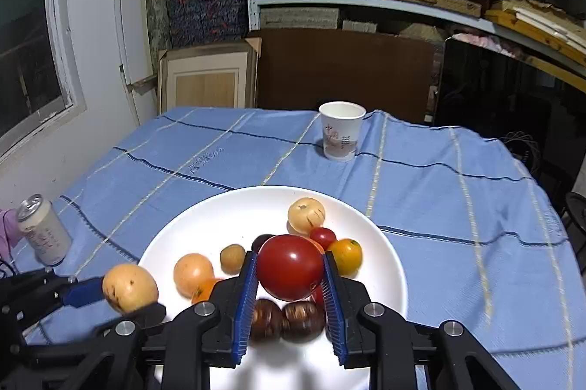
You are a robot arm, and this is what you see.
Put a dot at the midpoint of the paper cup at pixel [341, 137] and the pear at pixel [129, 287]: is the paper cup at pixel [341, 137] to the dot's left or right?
Right
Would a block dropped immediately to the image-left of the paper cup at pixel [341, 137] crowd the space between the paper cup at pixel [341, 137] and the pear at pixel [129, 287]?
Yes
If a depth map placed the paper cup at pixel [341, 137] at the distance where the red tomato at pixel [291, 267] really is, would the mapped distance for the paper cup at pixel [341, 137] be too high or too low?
Too low
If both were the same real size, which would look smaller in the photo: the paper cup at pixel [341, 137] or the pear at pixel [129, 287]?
The paper cup
